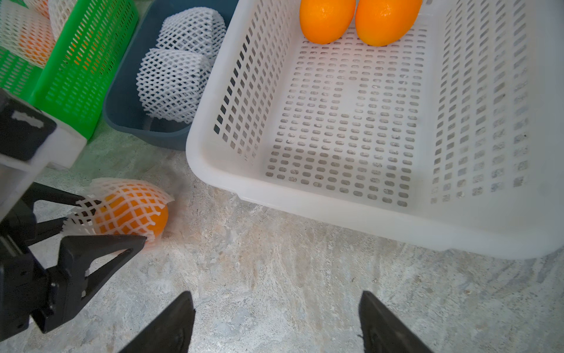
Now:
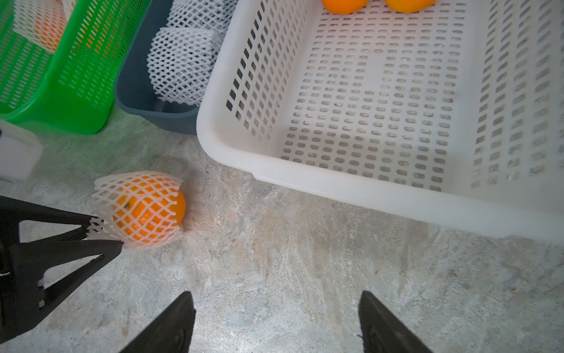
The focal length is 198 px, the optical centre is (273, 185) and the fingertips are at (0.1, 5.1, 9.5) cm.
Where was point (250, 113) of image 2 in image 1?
[236, 134]
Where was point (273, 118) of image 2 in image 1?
[258, 137]
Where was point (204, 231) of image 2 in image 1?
[191, 245]
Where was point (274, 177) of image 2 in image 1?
[257, 198]
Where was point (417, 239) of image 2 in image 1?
[388, 249]
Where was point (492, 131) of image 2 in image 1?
[446, 154]
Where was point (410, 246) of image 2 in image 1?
[381, 255]
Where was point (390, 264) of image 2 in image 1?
[364, 272]
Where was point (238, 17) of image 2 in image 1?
[226, 47]
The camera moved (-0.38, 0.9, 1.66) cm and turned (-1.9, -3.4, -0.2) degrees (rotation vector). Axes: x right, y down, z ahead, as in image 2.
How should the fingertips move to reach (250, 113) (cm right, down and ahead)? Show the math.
In image 1: (236, 134)
Lens distortion: small
With the camera's turn undone = (236, 134) rotated by (1.9, 3.4, 0.2) degrees = (248, 127)
Disparity in y = 127 - 113 = 14 px
Pixels from centre = 127 - 185 = -58 px
Depth = (focal length * move down - pixels from centre * move ahead) / disparity = (198 * 0.9 - (-58) * 1.66) / 14 = (178.2 - (-96.28)) / 14 = 274.48 / 14 = 19.6 cm
Right of the camera ~ -2.3 cm
Down from the camera ~ -6.7 cm
Offset = (right, down, depth) - fingertips = (-2.3, -6.7, 19.6) - (0.1, 5.1, 9.5) = (-2.4, -11.8, 10.1) cm
Between the fingers? no
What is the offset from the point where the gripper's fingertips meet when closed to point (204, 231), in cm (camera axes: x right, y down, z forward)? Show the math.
In image 1: (191, 245)
Lens distortion: small
With the camera's turn undone = (191, 245) rotated by (1.9, 3.4, 0.2) degrees = (205, 236)
Disparity in y = 236 - 231 = 5 px, too small to triangulate
Depth by eye ~ 25.4 cm
Right of the camera ~ -8.8 cm
Down from the camera ~ 5.5 cm
Offset = (right, down, depth) - fingertips = (-8.8, 5.5, 25.4) - (0.1, 5.1, 9.5) = (-8.9, 0.4, 15.9) cm
Between the fingers? no
